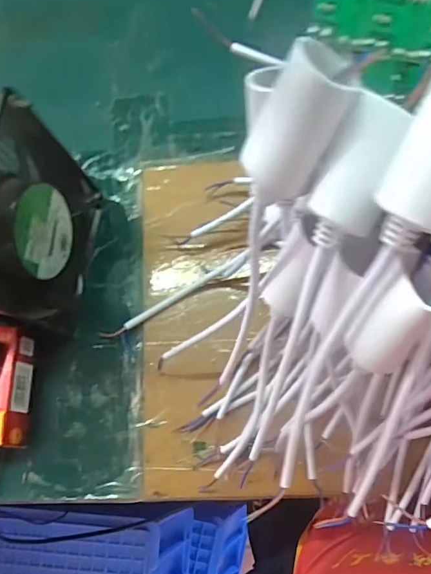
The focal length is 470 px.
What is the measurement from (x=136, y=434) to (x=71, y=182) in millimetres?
186

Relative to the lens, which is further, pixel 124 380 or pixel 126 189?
pixel 126 189

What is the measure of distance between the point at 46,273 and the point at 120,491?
166 mm

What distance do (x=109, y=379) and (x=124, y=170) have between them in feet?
0.556

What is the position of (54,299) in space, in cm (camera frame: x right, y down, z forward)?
(-11.6, 1.8, 38.7)

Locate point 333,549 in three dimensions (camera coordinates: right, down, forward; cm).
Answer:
(10.5, 23.9, 37.4)

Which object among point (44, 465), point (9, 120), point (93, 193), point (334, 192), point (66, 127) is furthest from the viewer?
point (66, 127)

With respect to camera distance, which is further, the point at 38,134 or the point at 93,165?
the point at 93,165

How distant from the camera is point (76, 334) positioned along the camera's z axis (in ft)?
1.311

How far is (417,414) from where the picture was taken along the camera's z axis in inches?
10.35

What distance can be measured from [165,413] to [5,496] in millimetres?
141

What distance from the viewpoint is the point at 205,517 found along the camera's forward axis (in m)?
0.756

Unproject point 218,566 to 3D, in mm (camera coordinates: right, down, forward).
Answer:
(0, 488, 737)

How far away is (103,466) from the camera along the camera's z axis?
35.9 cm

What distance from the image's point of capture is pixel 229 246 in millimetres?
397

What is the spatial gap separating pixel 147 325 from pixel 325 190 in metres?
0.224

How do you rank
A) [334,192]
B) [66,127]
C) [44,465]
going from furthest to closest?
[66,127] → [44,465] → [334,192]

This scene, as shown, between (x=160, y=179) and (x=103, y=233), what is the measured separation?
0.063 metres

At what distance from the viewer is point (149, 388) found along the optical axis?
1.208ft

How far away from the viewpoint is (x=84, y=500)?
0.354m

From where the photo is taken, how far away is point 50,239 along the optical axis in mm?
367

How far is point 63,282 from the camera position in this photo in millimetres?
397

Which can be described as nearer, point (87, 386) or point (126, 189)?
point (87, 386)
